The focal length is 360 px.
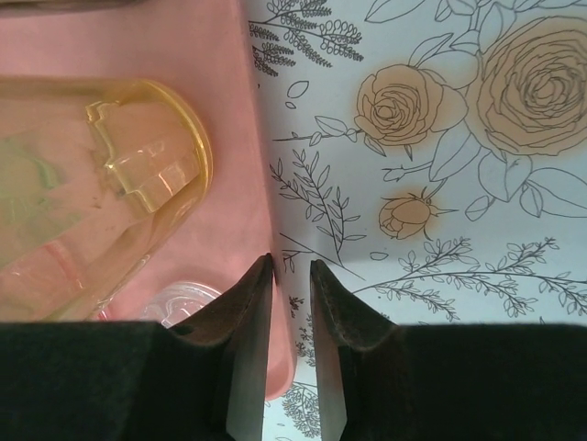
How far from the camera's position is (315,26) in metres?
0.115

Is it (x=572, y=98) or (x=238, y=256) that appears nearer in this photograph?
(x=572, y=98)

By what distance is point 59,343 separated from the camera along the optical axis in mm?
34

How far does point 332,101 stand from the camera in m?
0.123

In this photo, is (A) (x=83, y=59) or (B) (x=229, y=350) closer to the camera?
(B) (x=229, y=350)

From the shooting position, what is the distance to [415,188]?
0.418 feet

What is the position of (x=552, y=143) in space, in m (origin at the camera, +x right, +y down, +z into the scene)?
(0.078, -0.023, 0.108)

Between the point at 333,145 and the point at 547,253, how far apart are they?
8.2 cm

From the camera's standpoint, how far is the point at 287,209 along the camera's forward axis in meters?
0.148

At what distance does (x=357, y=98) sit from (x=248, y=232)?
0.071m

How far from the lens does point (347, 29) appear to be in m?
0.112

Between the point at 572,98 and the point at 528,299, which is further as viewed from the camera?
the point at 528,299

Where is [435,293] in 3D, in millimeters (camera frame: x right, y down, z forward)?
(56, 30, 143)

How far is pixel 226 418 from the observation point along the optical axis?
6.8cm

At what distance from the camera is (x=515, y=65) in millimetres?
103

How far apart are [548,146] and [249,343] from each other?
0.345 ft

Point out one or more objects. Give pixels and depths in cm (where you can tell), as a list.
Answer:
- tray (228, 110): 13.3 cm
- amber glass (101, 193)

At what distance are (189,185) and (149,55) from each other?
0.051 meters
